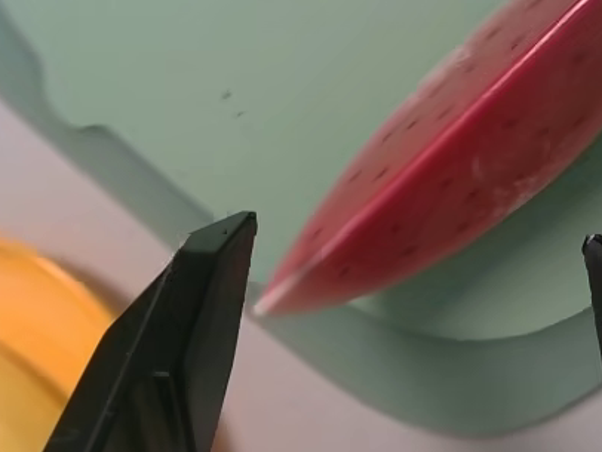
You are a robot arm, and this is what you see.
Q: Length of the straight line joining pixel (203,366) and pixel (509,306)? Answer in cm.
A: around 13.0 cm
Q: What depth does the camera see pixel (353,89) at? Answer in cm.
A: around 20.5 cm
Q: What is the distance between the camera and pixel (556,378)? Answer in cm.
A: around 18.8 cm
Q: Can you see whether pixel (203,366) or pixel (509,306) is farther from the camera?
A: pixel (509,306)
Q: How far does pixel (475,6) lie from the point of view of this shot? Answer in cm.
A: around 18.4 cm
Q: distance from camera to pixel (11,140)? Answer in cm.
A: around 27.8 cm
